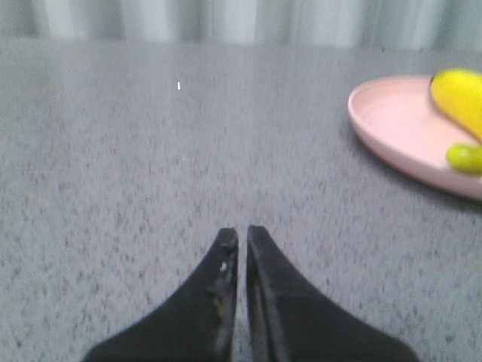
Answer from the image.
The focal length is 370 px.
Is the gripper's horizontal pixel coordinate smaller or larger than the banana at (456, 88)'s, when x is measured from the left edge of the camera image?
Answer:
smaller
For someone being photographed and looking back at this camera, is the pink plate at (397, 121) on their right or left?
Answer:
left
